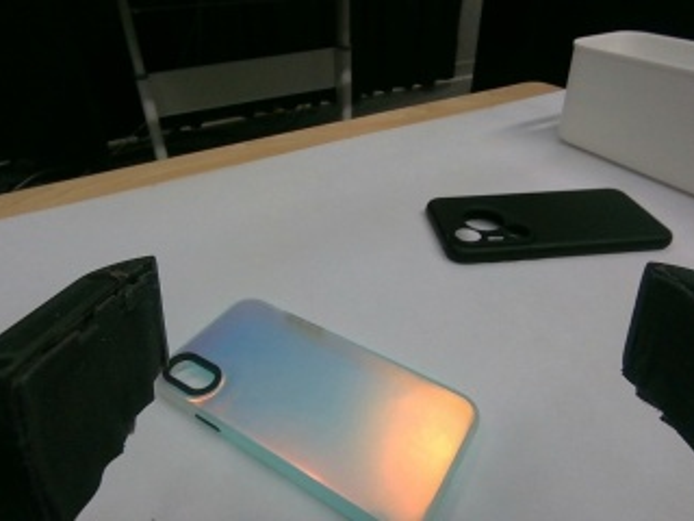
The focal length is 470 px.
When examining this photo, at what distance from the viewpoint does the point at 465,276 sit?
305 mm

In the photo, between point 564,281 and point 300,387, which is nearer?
point 300,387

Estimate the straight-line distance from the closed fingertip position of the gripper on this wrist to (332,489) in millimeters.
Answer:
117

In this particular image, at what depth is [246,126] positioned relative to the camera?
2197mm

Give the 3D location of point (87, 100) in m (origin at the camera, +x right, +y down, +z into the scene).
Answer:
(-0.808, -0.498, 1.469)

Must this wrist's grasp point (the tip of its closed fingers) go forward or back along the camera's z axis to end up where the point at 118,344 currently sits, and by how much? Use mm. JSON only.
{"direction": "back", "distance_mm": 38}

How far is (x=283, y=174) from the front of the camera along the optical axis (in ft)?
1.404

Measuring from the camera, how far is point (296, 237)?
34.4cm

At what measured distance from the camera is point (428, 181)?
41.5 cm

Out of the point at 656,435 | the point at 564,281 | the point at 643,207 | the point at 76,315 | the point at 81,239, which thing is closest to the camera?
the point at 76,315

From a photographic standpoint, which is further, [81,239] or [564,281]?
[81,239]

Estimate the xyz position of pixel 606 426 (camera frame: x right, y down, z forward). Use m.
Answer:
(0.120, 0.077, 0.215)

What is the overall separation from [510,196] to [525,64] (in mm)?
1185

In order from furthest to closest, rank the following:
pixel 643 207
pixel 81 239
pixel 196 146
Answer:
pixel 196 146 → pixel 643 207 → pixel 81 239

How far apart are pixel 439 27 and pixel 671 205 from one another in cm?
249.6

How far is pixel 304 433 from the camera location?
21.2 centimetres

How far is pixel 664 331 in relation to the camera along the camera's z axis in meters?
0.080

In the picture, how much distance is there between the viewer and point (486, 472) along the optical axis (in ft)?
0.648

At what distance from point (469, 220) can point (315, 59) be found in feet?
5.459

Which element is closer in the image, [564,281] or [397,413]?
[397,413]

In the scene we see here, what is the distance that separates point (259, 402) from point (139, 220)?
207mm

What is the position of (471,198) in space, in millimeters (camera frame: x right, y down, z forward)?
(97, -48, 368)

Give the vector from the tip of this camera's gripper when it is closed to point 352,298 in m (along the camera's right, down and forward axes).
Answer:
(-0.007, 0.016, 0.176)

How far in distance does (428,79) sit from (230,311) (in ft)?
8.829

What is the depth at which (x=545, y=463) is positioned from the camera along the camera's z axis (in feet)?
0.659

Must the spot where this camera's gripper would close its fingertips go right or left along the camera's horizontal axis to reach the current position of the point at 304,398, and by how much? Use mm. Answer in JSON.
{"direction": "left", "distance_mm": 31}

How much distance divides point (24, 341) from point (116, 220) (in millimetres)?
335
